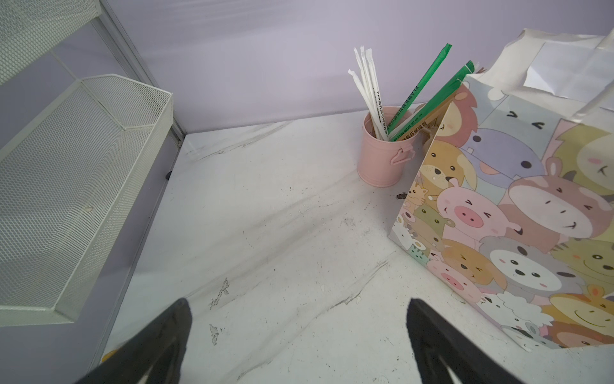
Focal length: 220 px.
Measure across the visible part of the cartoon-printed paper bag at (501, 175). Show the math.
Physical span: about 30.6 cm
Endpoints: (501, 54), (501, 330)
Span in the image = 330 - 54 = 276 px
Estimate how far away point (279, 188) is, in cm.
46.9
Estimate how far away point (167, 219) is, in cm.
45.8
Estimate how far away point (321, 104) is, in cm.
60.4
